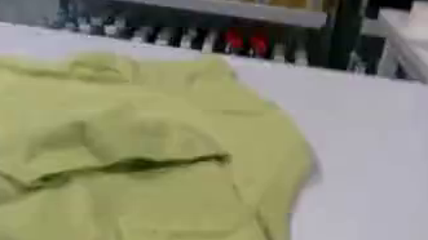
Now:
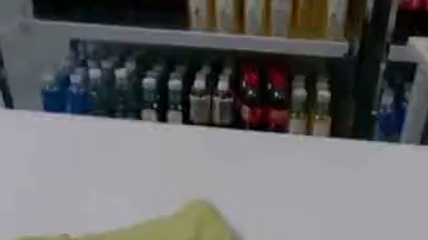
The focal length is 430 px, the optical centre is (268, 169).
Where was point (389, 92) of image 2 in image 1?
[362, 65]
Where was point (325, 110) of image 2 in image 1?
hidden
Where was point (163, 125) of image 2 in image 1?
[156, 45]
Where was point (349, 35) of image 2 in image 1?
[327, 9]
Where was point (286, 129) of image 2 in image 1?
hidden
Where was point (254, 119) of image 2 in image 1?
hidden
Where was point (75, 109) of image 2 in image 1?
hidden
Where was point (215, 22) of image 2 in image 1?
out of view
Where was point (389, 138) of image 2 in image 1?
hidden
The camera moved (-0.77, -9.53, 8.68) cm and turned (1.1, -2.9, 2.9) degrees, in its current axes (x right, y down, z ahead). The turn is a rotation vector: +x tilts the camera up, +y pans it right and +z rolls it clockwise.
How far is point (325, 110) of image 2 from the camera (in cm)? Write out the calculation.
Match in image 1: hidden, so can't triangulate
Depth by eye ≈ 123.3 cm
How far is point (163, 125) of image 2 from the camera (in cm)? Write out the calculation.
Match in image 1: (156, 45)
Lens distortion: small
Without the rotation = (156, 45) rotated by (-1.1, 2.9, -2.9) degrees = (174, 60)
Disparity in y = 60 - 125 = -65 px
Pixels from centre = 60 - 169 = -109 px
Depth = (focal length × move down - pixels from centre × move ahead) / disparity = (430 × (-9.53) - (-109) × 8.68) / (-65) = (-4097.9 - (-946.12)) / (-65) = -3151.78 / (-65) = 48.5 cm
